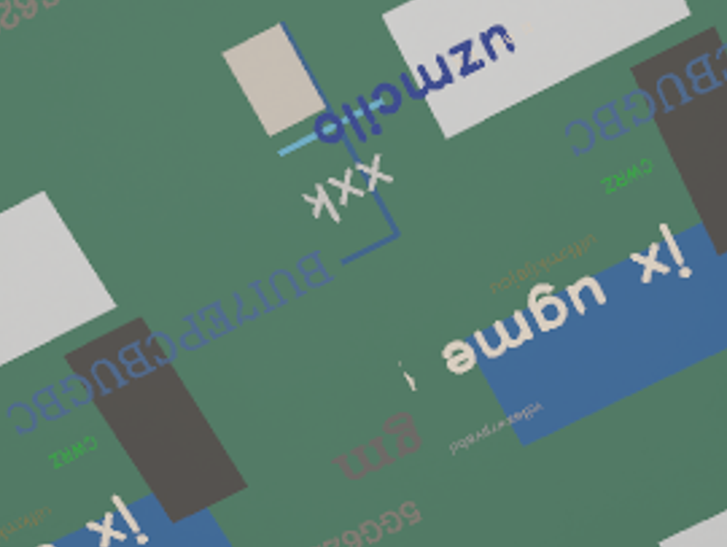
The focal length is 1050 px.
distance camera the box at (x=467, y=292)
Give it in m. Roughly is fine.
It's roughly 0.14 metres from the lens.
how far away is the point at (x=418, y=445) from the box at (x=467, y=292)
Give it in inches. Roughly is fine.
It comes to 1 inch.
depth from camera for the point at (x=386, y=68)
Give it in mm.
Somewhere near 133 millimetres.
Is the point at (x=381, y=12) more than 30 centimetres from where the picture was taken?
no
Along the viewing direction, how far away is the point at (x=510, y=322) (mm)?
Looks like 143 millimetres.
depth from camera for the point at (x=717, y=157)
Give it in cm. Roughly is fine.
It's about 13 centimetres away.
